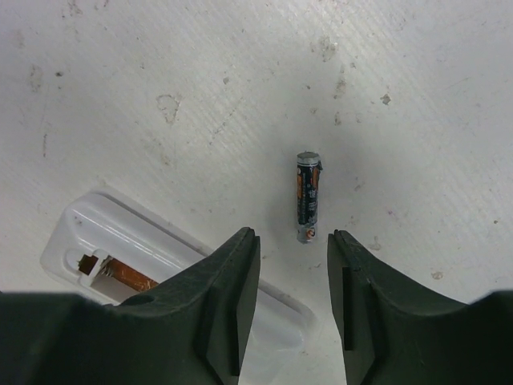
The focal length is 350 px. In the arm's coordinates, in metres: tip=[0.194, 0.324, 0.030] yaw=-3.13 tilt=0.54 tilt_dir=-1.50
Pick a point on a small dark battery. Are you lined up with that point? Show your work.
Small dark battery: pixel (310, 168)
Going straight down, the gripper lands at: (294, 217)
Gap right in the image ~ 0.007 m
Gap up in the image ~ 0.026 m
Image right, in the arm's axes = (cos(yaw), sin(yaw)) = (cos(-3.13), sin(-3.13)) = (-1.000, -0.012)
Image up, in the arm's axes = (-sin(yaw), cos(yaw)) = (0.012, -1.000)
Move = gap right * image right + gap up * image up = 0.007 * (-1.000, -0.012) + 0.026 * (0.012, -1.000) = (-0.007, -0.026) m
New position = tip + move = (0.194, 0.324) + (-0.007, -0.026) = (0.187, 0.298) m
Length of the move = sqrt((-0.007)**2 + (-0.026)**2) = 0.027 m
Lined up (within 0.02 m)? 0.027 >= 0.02, so no
